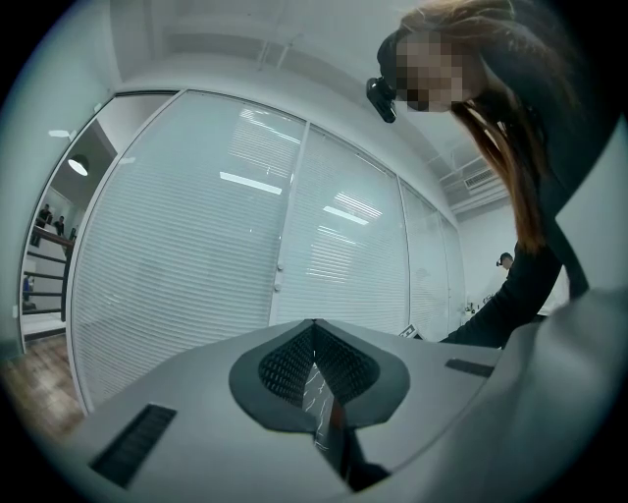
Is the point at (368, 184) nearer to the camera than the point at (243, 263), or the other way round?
point at (243, 263)
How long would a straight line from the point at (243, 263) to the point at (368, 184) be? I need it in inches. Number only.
44.0
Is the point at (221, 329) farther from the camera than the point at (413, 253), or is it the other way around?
point at (413, 253)
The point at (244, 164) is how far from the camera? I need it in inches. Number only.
28.2
